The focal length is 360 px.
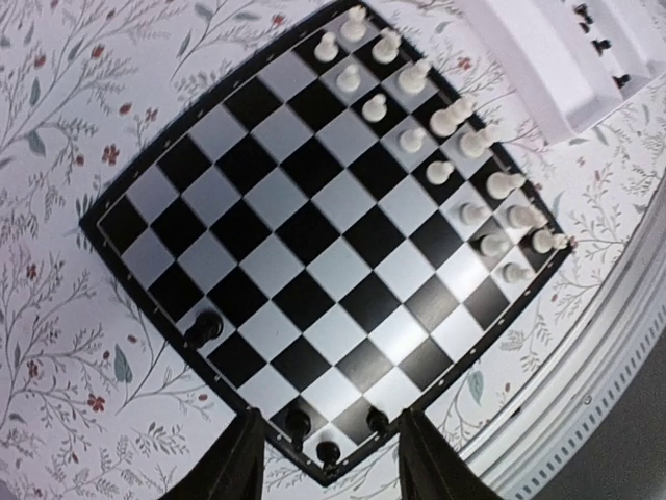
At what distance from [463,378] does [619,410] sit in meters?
0.228

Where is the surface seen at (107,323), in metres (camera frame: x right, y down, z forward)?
(-0.176, 0.062, 0.239)

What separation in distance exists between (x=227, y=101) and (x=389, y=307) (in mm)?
184

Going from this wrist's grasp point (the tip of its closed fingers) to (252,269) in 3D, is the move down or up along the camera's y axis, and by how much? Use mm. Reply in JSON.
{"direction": "up", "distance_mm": 36}

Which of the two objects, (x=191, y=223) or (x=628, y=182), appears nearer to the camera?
(x=191, y=223)

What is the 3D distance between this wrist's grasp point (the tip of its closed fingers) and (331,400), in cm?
15.3

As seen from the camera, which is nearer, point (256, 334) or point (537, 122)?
point (256, 334)

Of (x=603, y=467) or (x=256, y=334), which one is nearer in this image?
(x=256, y=334)

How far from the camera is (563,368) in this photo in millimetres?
267

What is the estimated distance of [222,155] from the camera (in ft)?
0.754

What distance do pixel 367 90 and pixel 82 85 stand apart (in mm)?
244

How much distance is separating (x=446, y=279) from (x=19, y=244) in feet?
1.181

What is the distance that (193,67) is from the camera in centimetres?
24.4

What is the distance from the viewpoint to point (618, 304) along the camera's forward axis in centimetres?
27.2

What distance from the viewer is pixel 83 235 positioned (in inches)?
9.35

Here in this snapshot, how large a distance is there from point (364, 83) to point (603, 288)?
28.7 centimetres

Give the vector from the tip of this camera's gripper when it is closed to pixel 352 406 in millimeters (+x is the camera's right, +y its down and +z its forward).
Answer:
(16, 64, 143)

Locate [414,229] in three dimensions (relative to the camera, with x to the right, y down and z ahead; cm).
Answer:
(5.8, -1.1, 23.9)

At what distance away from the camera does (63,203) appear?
0.774 feet

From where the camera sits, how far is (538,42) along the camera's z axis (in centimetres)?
26.4

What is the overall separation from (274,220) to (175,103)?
0.411ft

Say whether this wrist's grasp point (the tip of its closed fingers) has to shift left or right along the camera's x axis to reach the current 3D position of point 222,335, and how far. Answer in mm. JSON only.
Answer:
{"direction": "left", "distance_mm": 74}

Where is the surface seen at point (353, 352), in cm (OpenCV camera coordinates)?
(1.6, 7.3, 23.6)

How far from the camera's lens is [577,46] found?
0.834 feet

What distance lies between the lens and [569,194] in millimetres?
267
